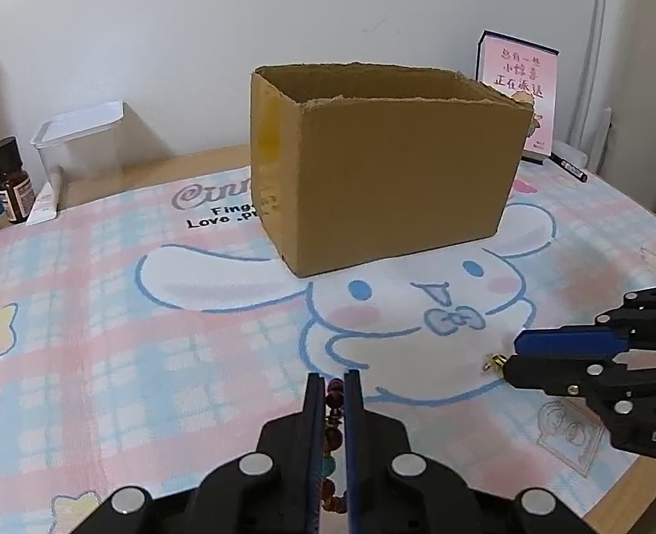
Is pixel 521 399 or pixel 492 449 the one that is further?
pixel 521 399

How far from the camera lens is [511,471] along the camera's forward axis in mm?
163

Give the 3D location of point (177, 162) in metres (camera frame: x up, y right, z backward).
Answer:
(0.116, -0.166, -0.422)

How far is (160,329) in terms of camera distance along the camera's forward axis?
0.737ft

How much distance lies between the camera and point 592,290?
277 mm

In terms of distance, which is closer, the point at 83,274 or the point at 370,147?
the point at 370,147

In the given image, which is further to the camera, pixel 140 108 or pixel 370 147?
pixel 140 108

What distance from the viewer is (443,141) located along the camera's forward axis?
0.24 metres

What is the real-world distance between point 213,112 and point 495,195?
12.84 inches

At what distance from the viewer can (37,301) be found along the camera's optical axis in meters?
0.23

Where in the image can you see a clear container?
(79, 142)

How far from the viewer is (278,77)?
266mm

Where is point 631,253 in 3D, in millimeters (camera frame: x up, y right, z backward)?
(18, 301, -326)

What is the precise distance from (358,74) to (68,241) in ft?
0.89

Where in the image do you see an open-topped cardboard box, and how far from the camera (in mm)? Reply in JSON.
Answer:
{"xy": [385, 162], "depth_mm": 233}

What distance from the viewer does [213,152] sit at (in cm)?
44.5

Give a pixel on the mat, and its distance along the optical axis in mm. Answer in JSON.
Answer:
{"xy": [92, 348], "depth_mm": 209}

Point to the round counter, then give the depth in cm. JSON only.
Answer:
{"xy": [631, 501], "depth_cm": 14.3}

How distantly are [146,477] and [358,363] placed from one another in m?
0.12

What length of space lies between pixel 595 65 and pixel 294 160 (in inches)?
29.26

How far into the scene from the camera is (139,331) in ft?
0.73
